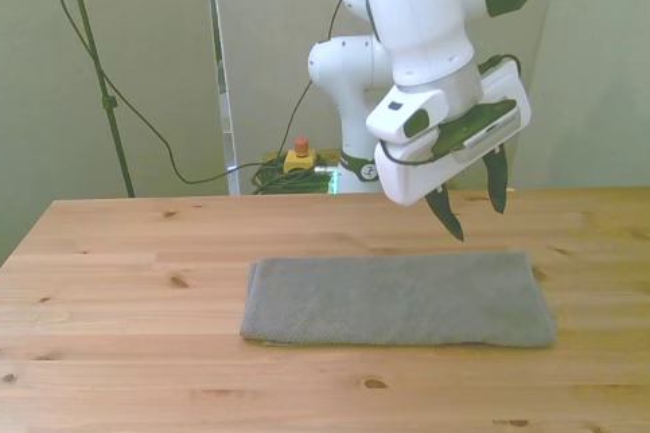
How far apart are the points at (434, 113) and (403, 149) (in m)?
0.048
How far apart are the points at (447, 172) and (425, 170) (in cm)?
3.1
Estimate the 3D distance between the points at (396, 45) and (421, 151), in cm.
12.0
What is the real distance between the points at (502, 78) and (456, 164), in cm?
10.5
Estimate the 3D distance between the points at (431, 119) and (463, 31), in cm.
9.0
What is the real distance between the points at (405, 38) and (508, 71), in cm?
15.1
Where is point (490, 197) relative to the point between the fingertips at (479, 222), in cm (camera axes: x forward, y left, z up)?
0.1, -1.4, 3.3
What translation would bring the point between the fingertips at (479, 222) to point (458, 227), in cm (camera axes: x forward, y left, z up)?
-2.6, 3.6, -0.7
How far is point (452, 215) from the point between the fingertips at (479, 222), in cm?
5.9
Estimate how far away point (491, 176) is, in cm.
65.3
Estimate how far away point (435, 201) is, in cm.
63.8
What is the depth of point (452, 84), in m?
0.539
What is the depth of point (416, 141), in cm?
56.6
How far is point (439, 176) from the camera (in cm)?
60.7
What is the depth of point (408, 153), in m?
0.578
